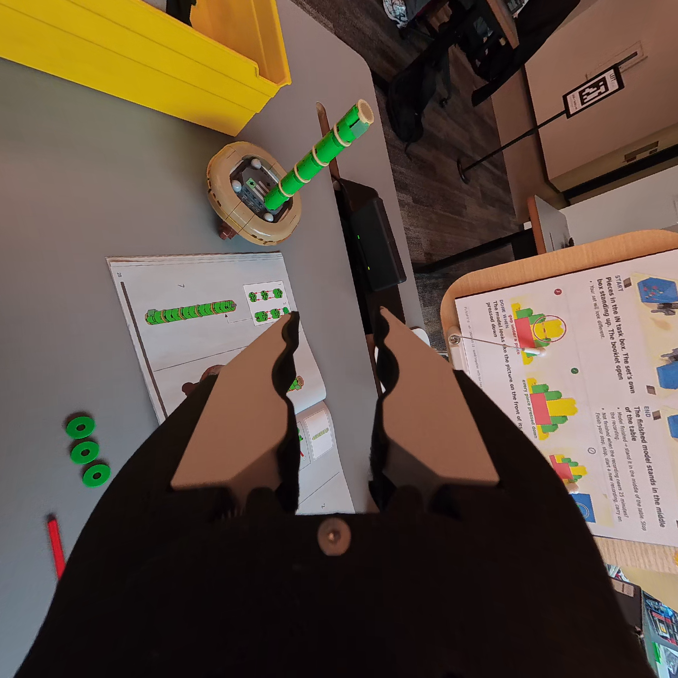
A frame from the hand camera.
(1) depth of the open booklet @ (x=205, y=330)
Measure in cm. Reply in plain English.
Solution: From the viewpoint of this photo, the open booklet @ (x=205, y=330) is 28.4 centimetres away.
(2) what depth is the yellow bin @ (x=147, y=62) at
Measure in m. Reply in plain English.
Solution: The distance between the lens and the yellow bin @ (x=147, y=62) is 0.231 metres.
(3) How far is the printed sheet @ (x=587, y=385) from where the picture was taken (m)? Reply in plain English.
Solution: The camera sees the printed sheet @ (x=587, y=385) at a depth of 0.301 metres.
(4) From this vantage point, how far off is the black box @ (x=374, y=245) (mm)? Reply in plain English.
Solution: Relative to the camera, the black box @ (x=374, y=245) sits at a depth of 436 millimetres.
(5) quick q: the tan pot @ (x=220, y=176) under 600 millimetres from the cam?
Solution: Yes.
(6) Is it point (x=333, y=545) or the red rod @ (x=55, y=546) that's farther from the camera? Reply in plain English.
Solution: Between the red rod @ (x=55, y=546) and point (x=333, y=545), the one that lies farther from the camera is the red rod @ (x=55, y=546).
